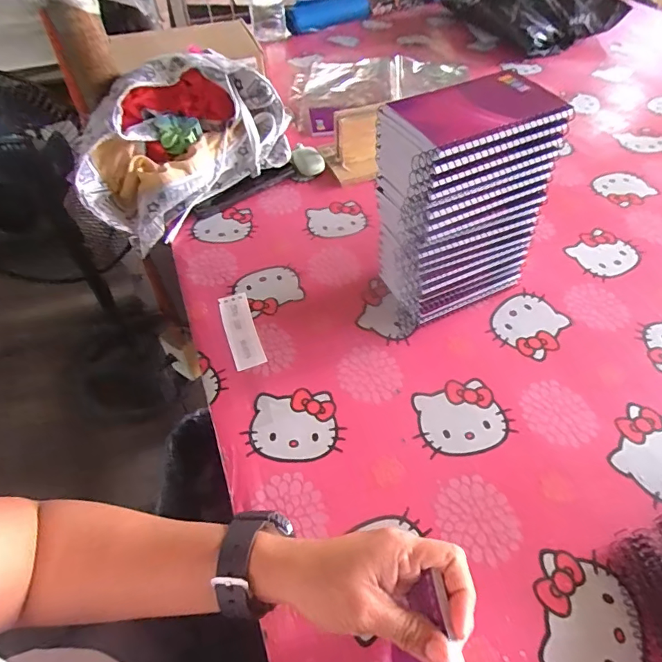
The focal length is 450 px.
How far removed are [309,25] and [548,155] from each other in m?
0.938

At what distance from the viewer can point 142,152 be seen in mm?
615

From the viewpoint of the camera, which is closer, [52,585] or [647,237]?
[52,585]

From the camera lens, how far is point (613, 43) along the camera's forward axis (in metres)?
0.954

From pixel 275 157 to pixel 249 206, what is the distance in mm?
91

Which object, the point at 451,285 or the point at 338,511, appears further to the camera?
the point at 451,285

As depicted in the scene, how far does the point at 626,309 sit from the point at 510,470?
245 millimetres

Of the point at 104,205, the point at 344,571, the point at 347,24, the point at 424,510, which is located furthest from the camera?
the point at 347,24

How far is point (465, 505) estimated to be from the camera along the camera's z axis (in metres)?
0.369

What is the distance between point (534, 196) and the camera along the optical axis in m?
0.421

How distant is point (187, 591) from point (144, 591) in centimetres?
3.2

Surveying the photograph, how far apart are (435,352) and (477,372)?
1.78 inches

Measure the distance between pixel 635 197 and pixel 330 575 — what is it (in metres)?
0.632

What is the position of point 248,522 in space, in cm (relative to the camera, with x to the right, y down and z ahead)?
(-5.7, 13.1, 31.0)

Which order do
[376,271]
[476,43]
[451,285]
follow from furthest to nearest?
1. [476,43]
2. [376,271]
3. [451,285]

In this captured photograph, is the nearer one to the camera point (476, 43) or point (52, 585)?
point (52, 585)

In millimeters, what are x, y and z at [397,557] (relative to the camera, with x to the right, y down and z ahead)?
(39, 133, 265)

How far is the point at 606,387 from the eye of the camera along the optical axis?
1.413ft

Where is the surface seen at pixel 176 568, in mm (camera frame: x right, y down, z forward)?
(-100, 154, 293)

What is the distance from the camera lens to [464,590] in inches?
10.09

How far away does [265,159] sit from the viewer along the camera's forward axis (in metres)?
0.657

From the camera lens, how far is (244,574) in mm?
283

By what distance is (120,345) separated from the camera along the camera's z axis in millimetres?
1478
